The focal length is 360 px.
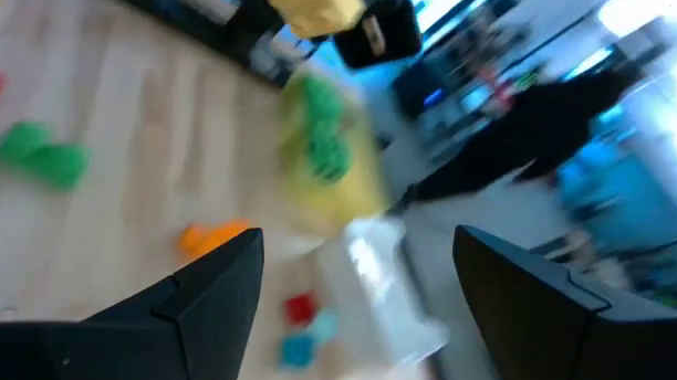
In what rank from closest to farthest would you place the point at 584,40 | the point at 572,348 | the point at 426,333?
1. the point at 572,348
2. the point at 426,333
3. the point at 584,40

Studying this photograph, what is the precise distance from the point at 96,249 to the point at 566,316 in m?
0.370

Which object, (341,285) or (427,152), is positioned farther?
(427,152)

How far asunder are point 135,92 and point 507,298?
0.482 meters

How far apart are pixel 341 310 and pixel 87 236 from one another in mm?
303

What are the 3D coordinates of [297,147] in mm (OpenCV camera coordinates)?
(-65, -66, 560)

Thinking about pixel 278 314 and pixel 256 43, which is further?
pixel 256 43

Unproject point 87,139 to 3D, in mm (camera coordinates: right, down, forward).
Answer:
(-260, -52, 366)

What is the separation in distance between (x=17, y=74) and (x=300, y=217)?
0.366 m

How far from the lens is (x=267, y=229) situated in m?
0.491

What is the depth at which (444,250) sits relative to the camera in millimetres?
2939

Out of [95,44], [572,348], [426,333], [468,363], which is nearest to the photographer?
[572,348]

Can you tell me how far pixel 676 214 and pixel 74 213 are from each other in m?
3.966

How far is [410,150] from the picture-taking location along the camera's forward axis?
10.760 ft

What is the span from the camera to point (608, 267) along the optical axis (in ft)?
7.970

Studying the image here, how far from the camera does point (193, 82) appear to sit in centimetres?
52.2

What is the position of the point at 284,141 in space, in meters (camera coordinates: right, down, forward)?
(-0.089, -0.080, 0.595)

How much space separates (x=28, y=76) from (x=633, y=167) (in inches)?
162.04

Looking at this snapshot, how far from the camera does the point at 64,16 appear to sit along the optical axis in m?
0.416

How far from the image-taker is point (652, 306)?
0.202ft

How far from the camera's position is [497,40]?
2.968 metres

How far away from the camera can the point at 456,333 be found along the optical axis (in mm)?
2481

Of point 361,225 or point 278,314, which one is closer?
point 278,314
